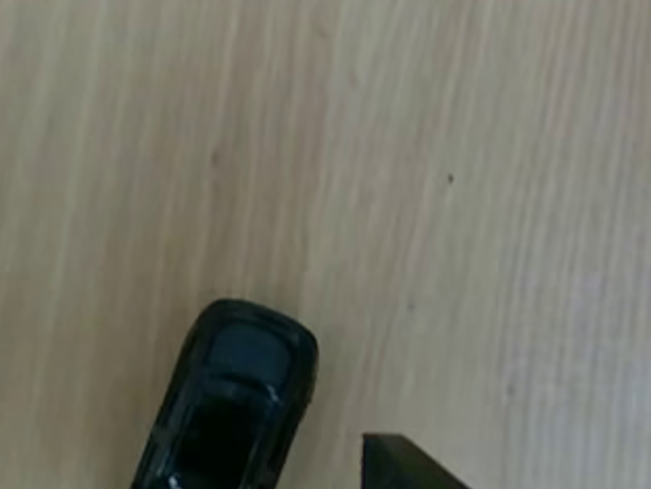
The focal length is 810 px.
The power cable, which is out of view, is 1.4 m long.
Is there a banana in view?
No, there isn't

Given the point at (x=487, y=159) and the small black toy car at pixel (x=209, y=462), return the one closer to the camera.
the small black toy car at pixel (x=209, y=462)

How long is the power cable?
1.4 m

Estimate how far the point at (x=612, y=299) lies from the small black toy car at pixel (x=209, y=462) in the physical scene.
9.5cm

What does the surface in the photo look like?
Light brown wood grain

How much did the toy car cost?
Can't tell from the photo

